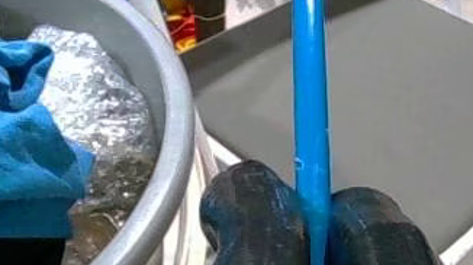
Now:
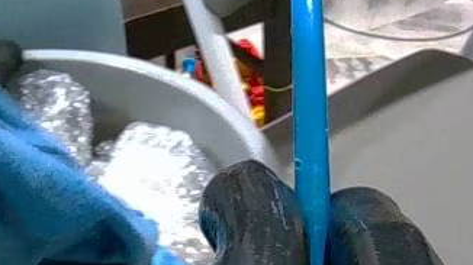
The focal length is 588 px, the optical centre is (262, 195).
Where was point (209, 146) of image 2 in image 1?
[116, 50]
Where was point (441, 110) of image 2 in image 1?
[360, 35]
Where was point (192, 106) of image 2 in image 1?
[98, 10]
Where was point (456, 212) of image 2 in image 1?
[366, 128]
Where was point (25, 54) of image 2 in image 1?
out of view
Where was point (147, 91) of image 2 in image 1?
out of view
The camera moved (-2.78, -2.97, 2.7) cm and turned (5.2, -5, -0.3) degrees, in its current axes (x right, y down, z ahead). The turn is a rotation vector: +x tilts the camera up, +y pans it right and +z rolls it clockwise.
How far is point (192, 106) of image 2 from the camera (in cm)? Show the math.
In image 1: (98, 10)
Lens distortion: small
Without the rotation = (98, 10) rotated by (-5.2, 5, 0.3) degrees = (156, 70)
Parallax in x = 156 - 192 = -36 px
Pixels from centre = 156 - 262 = -106 px
Depth = (focal length · move right - pixels from centre · move ahead) / parallax = (588 · (-2.78) - (-106) · 2.7) / (-36) = (-1634.64 - (-286.2)) / (-36) = -1348.44 / (-36) = 37.5 cm
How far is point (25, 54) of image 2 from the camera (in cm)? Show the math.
In image 1: out of view, so can't triangulate
Estimated depth ≈ 39.7 cm
